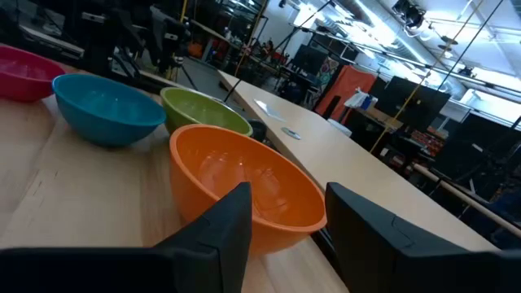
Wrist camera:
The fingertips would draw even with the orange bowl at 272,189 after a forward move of 0.268 metres.
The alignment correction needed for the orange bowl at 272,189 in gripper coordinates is 0.005 metres to the right and 0.149 metres down.
